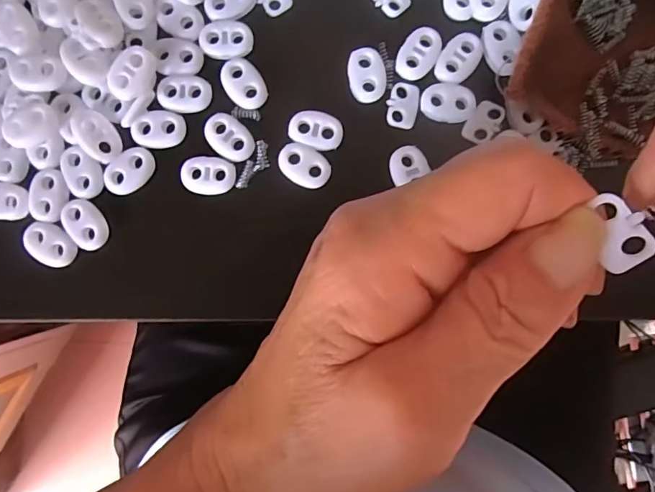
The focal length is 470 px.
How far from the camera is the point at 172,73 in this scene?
19.8 cm

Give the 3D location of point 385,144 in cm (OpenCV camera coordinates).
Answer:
(2.4, -4.3, 20.1)

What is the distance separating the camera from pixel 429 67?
7.84 inches

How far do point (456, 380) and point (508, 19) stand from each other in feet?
0.544

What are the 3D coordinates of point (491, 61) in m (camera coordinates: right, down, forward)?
(0.069, -0.077, 0.198)

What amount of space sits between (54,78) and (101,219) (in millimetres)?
61

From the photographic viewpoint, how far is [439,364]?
98mm

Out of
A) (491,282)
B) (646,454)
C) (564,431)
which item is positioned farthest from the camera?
(646,454)

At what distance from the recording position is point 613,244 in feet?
0.364

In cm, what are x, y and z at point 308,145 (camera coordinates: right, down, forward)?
(-0.8, -4.2, 19.7)

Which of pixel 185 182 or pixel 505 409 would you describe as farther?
pixel 505 409

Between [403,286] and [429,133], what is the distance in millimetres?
117

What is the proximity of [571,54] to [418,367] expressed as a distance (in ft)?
0.523

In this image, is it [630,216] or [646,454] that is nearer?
[630,216]

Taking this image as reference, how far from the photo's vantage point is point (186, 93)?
0.197 meters

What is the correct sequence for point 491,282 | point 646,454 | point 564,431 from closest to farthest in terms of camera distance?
point 491,282 → point 564,431 → point 646,454

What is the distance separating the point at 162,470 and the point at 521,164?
0.126m

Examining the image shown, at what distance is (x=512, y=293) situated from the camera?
104 millimetres

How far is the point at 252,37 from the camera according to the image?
0.657 feet

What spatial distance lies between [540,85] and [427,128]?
4.7cm

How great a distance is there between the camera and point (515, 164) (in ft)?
0.340

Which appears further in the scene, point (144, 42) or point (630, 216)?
point (144, 42)

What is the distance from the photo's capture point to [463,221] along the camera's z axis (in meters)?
0.104
